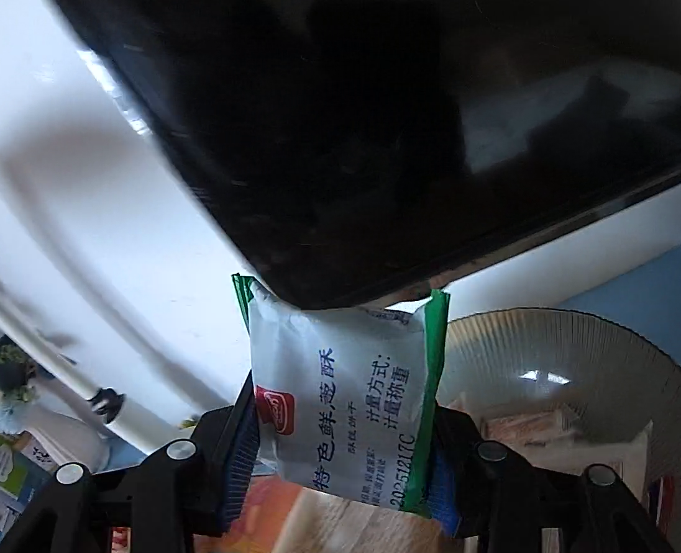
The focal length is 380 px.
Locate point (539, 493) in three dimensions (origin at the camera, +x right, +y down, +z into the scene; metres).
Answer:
(0.040, 0.042, 0.060)

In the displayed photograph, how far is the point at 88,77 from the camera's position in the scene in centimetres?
19.7

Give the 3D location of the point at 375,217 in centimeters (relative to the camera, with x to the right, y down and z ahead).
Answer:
(1.3, -2.3, 14.6)

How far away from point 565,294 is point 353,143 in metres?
0.241

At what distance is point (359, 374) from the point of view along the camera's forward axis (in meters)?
0.090

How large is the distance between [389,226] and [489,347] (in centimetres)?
10.9

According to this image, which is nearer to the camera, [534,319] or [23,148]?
[534,319]

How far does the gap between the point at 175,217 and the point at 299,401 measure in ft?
0.723

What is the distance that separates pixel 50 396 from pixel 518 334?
2.175ft

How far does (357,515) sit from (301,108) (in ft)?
0.612

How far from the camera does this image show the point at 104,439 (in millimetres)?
521

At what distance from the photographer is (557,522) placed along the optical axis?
61mm

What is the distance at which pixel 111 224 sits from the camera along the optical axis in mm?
274

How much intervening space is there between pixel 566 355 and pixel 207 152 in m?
0.199

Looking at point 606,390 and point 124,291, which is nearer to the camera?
point 606,390

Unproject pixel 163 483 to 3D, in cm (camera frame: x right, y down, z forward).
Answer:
(-3.5, 4.0, 6.2)

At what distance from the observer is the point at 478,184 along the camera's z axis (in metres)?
0.136

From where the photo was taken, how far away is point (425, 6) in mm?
105

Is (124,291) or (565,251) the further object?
(124,291)

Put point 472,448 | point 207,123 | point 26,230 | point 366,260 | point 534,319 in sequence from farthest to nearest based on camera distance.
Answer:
1. point 26,230
2. point 534,319
3. point 366,260
4. point 207,123
5. point 472,448

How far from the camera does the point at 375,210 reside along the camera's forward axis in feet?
0.477

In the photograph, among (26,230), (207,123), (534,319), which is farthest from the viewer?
(26,230)

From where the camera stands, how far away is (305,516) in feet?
0.588
